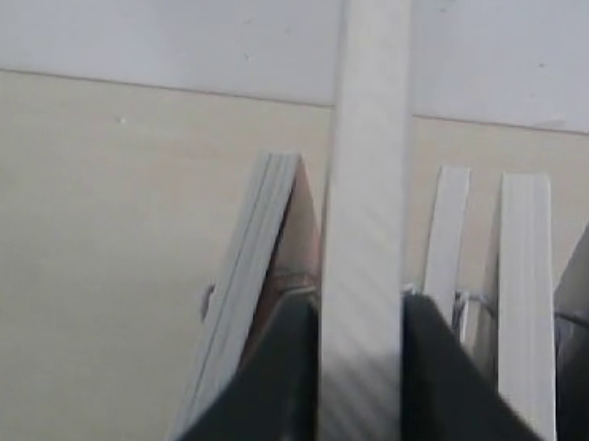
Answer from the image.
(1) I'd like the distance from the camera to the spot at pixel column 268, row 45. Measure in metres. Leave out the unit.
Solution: 0.548
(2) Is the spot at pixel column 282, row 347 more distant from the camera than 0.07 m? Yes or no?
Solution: yes
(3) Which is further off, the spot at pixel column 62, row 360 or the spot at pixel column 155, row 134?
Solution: spot at pixel column 155, row 134
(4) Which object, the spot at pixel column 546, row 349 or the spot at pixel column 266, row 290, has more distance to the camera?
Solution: spot at pixel column 266, row 290
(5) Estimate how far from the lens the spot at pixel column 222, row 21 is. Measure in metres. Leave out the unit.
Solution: 0.539
